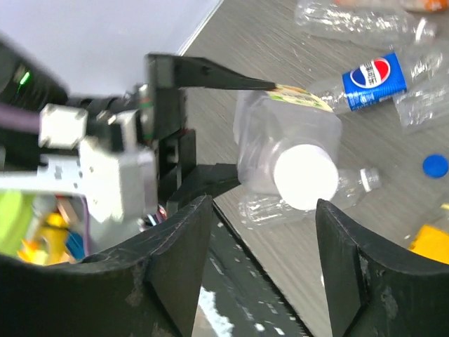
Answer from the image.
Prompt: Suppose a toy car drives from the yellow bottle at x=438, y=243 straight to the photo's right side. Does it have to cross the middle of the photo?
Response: no

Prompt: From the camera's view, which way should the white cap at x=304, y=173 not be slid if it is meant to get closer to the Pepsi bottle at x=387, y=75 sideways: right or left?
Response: left

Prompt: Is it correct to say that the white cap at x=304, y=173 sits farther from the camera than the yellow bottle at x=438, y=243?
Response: no

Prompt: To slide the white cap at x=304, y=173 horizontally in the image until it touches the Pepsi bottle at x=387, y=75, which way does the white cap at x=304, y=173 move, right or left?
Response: right

